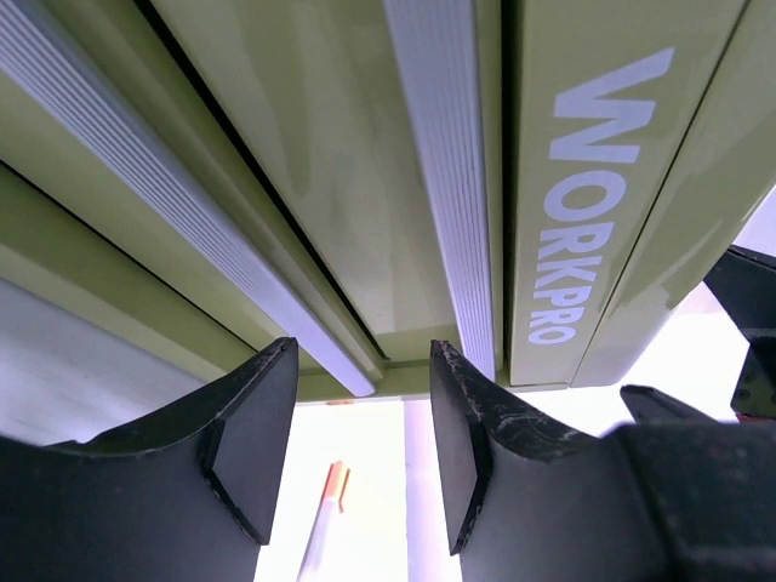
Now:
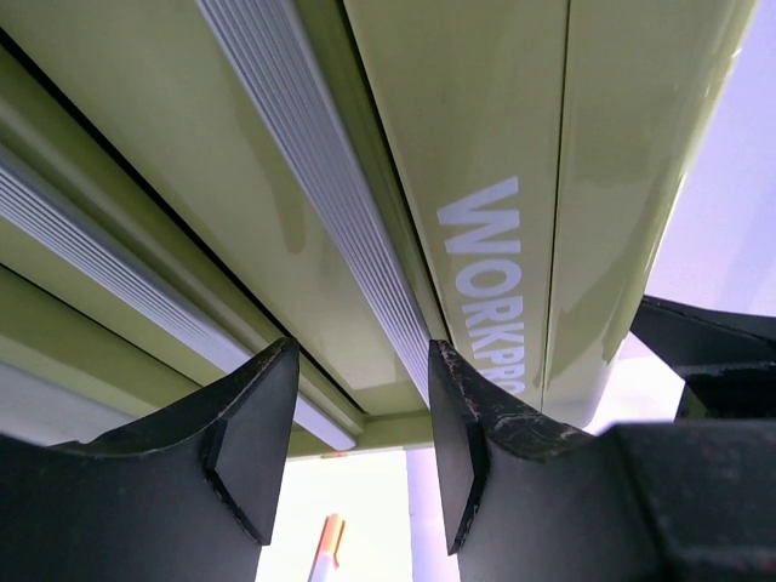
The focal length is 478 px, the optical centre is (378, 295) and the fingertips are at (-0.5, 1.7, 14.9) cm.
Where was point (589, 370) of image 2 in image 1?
[646, 319]
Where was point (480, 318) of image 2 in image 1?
[557, 248]
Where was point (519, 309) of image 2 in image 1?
[604, 240]
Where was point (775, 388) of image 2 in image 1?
out of view
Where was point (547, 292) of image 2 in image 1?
[641, 220]
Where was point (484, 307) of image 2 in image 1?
[566, 234]
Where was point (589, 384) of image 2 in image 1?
[641, 335]
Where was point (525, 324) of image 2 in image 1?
[603, 259]
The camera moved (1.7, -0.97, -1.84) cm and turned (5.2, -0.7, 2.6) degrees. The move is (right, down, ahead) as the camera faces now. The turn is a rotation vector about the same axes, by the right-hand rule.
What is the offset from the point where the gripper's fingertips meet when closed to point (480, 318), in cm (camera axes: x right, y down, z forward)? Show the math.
Same point in image 1: (557, 248)
Lens distortion: small
Corrected for the turn = (557, 248) rotated by (-5.2, 0.7, -2.6) degrees = (561, 283)
Shift in x = 561 − 480 = 81 px
Pixels from centre = 561 − 378 = 183 px
Depth = (focal length × move right − pixels from centre × move ahead) ÷ shift = (478 × 1.7 − 183 × (-1.84)) ÷ 81 = (812.6 − (-336.72)) ÷ 81 = 1149.32 ÷ 81 = 14.2 cm
Right of the camera = (x − centre x) × depth ÷ focal length = (480 − 378) × 14.2 ÷ 478 = 3.0 cm
Down from the camera = (y − centre y) × depth ÷ focal length = (318 − 295) × 14.2 ÷ 478 = 0.7 cm
Offset = (right, down, depth) − fingertips = (3.0, 0.7, 14.2) − (-0.5, 1.7, 14.9) = (3.5, -1.0, -0.7) cm
Between the fingers? maybe
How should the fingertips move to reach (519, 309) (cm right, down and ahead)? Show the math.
Same point in image 1: (604, 240)
Lens distortion: small
Corrected for the turn = (604, 240) rotated by (-5.2, 0.7, -2.6) degrees = (608, 273)
Shift in x = 608 − 519 = 89 px
Pixels from centre = 608 − 378 = 230 px
Depth = (focal length × move right − pixels from centre × move ahead) ÷ shift = (478 × 1.7 − 230 × (-1.84)) ÷ 89 = (812.6 − (-423.2)) ÷ 89 = 1235.8 ÷ 89 = 13.9 cm
Right of the camera = (x − centre x) × depth ÷ focal length = (519 − 378) × 13.9 ÷ 478 = 4.1 cm
Down from the camera = (y − centre y) × depth ÷ focal length = (309 − 295) × 13.9 ÷ 478 = 0.4 cm
Offset = (right, down, depth) − fingertips = (4.1, 0.4, 13.9) − (-0.5, 1.7, 14.9) = (4.6, -1.3, -1.0) cm
Between the fingers? maybe
